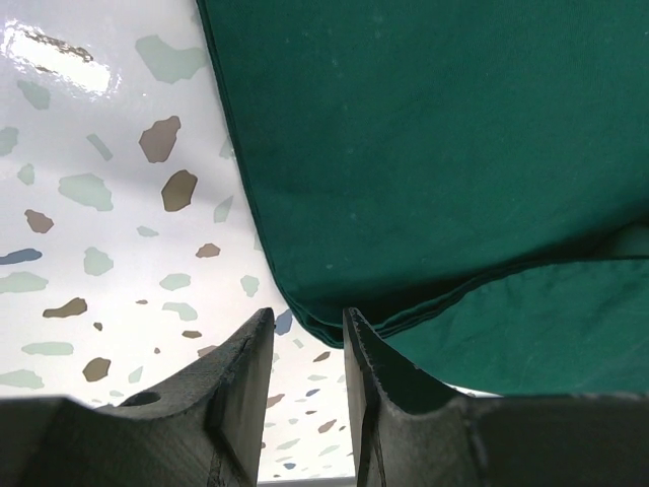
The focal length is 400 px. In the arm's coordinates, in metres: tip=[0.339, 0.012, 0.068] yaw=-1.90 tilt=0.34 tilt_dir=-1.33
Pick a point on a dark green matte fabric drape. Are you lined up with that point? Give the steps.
Dark green matte fabric drape: at (442, 156)
Where the gripper would land: (280, 230)
Offset right in the picture ≈ 0.080 m
Offset up in the picture ≈ 0.028 m
Picture right, in the arm's axes = (cos(yaw), sin(yaw)) = (cos(-1.90), sin(-1.90)) = (-0.323, -0.946)
Picture up, in the arm's axes = (-sin(yaw), cos(yaw)) = (0.946, -0.323)
Move = offset right * picture right + offset up * picture up = 0.080 * (-0.323, -0.946) + 0.028 * (0.946, -0.323) = (0.001, -0.085) m
New position = tip + move = (0.339, 0.012) + (0.001, -0.085) = (0.340, -0.073) m
Distance to move = sqrt(0.001^2 + (-0.085)^2) = 0.085 m
Lined up (within 0.02 m)? 0.085 >= 0.02, so no
